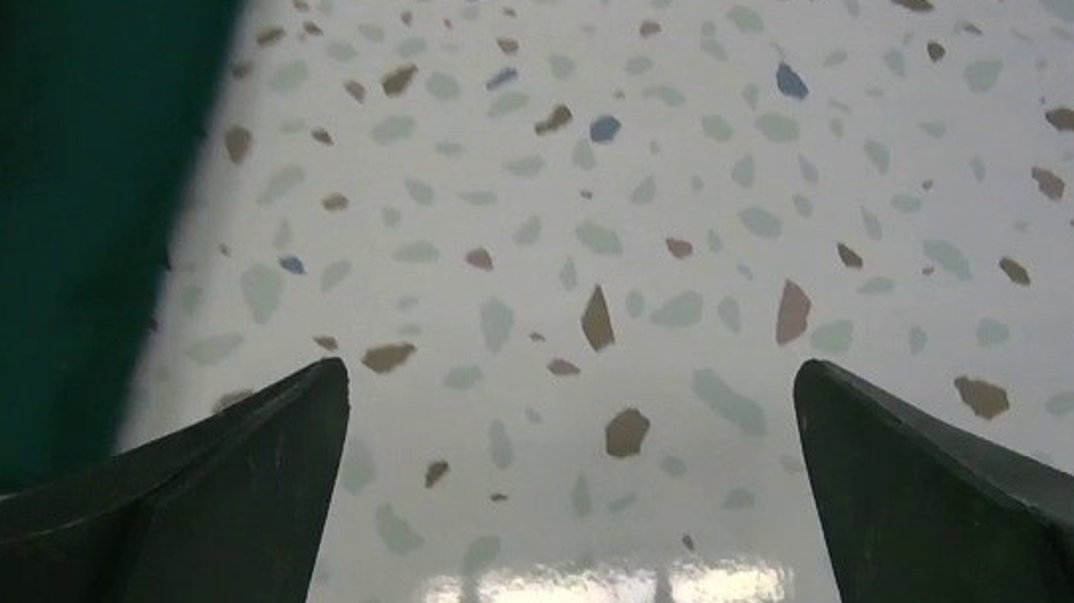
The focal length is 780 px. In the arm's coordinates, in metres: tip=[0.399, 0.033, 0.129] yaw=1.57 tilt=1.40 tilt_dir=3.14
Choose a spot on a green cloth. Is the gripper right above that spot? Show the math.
Green cloth: pixel (82, 4)
Spot straight below the gripper: (570, 529)
Error right in the picture ~ -0.212 m
Error up in the picture ~ 0.213 m
Picture right, in the arm's axes = (cos(yaw), sin(yaw)) = (cos(1.57), sin(1.57)) = (0.001, 1.000)
Picture up, in the arm's axes = (-sin(yaw), cos(yaw)) = (-1.000, 0.001)
Move = error right * picture right + error up * picture up = -0.212 * (0.001, 1.000) + 0.213 * (-1.000, 0.001) = (-0.213, -0.212) m
Goal = tip + move = (0.399, 0.033) + (-0.213, -0.212) = (0.186, -0.179) m
Distance to move = sqrt((-0.213)**2 + (-0.212)**2) = 0.301 m
Lined up (within 0.02 m)? 0.301 >= 0.02, so no
